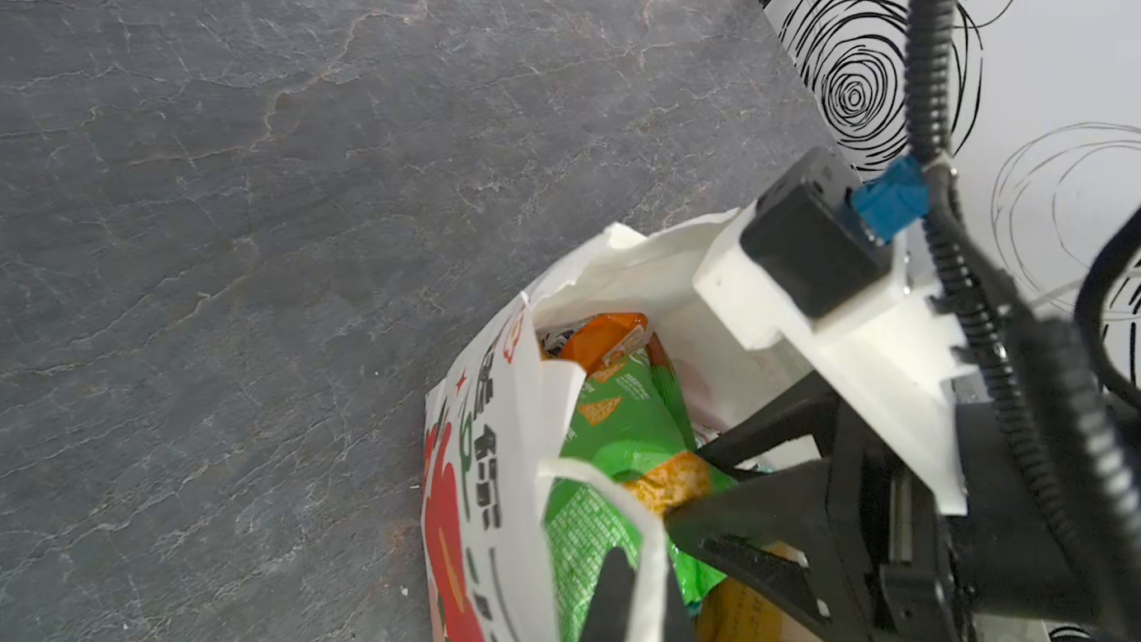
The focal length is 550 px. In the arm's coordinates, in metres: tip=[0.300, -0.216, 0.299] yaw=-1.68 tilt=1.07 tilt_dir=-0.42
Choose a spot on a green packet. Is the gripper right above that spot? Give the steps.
Green packet: pixel (629, 433)
Spot straight below the gripper: (391, 588)
Offset right in the image ≈ 0.055 m
Offset up in the image ≈ 0.049 m
Image right, in the arm's axes = (cos(yaw), sin(yaw)) = (cos(-1.68), sin(-1.68)) = (-0.109, -0.994)
Image up, in the arm's axes = (-sin(yaw), cos(yaw)) = (0.994, -0.109)
Move = offset right · image right + offset up · image up = 0.055 · (-0.109, -0.994) + 0.049 · (0.994, -0.109) = (0.043, -0.060) m
New position = tip + move = (0.300, -0.216) + (0.043, -0.060) = (0.343, -0.276) m
Length of the move = √(0.043² + (-0.060)²) = 0.074 m
Lined up (within 0.02 m)? 0.074 ≥ 0.02, so no
